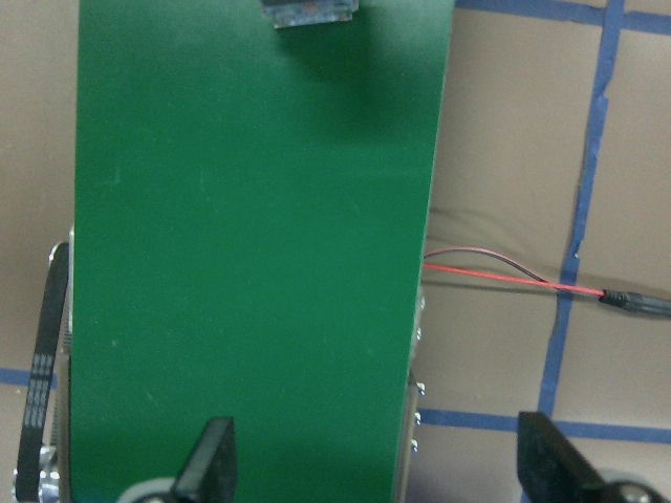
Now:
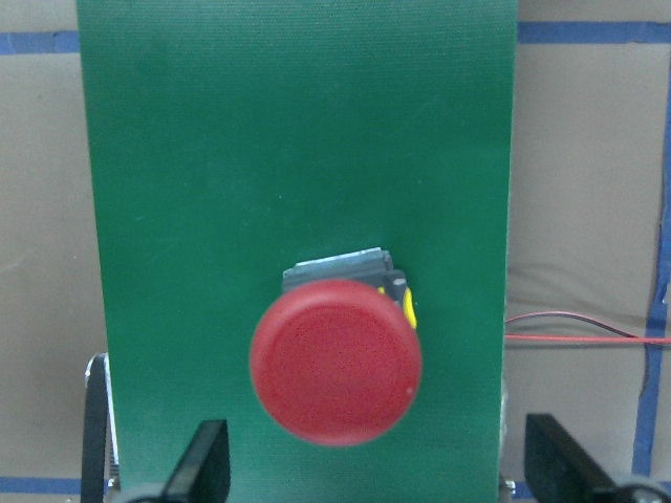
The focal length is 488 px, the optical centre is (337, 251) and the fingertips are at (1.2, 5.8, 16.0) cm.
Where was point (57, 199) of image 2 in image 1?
[40, 101]
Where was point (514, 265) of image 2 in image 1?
[448, 209]
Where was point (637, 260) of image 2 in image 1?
[557, 216]
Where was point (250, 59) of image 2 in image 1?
out of view
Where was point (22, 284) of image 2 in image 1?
out of view
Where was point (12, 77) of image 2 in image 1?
out of view
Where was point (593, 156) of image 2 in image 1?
[526, 117]
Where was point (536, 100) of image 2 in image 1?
[480, 60]
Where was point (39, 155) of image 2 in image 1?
[27, 58]
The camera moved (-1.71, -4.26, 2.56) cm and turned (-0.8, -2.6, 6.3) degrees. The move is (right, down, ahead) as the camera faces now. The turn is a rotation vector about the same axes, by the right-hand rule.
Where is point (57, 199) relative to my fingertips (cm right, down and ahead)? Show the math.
Match in image 1: (40, 101)
Lens distortion: small
Corrected for the turn = (40, 101) rotated by (0.8, 2.6, -6.3) degrees = (54, 129)
Shift in y = 129 - 199 = -70 px
Pixels from centre = 129 - 251 = -122 px
Depth = (focal length * move down - pixels from centre * move ahead) / shift = (488 * (-4.26) - (-122) * 2.56) / (-70) = (-2078.88 - (-312.32)) / (-70) = -1766.56 / (-70) = 25.2 cm
Right of the camera = (x - centre x) * depth / focal length = (57 - 337) * 25.2 / 488 = -14.5 cm
Down from the camera = (y - centre y) * depth / focal length = (199 - 251) * 25.2 / 488 = -2.7 cm
Offset = (right, down, depth) - fingertips = (-14.5, -2.7, 25.2) - (1.2, 5.8, 16.0) = (-15.7, -8.5, 9.2) cm
Would the fingertips close on that exact spot? no
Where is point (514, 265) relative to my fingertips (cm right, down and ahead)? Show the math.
Match in image 1: (448, 209)
Lens distortion: small
Corrected for the turn = (448, 209) rotated by (0.8, 2.6, -6.3) degrees = (466, 188)
Shift in y = 188 - 265 = -77 px
Pixels from centre = 188 - 251 = -63 px
Depth = (focal length * move down - pixels from centre * move ahead) / shift = (488 * (-4.26) - (-63) * 2.56) / (-77) = (-2078.88 - (-161.28)) / (-77) = -1917.6 / (-77) = 24.9 cm
Right of the camera = (x - centre x) * depth / focal length = (514 - 337) * 24.9 / 488 = 9.0 cm
Down from the camera = (y - centre y) * depth / focal length = (265 - 251) * 24.9 / 488 = 0.7 cm
Offset = (right, down, depth) - fingertips = (9.0, 0.7, 24.9) - (1.2, 5.8, 16.0) = (7.8, -5.1, 8.9) cm
Would the fingertips close on that exact spot? no
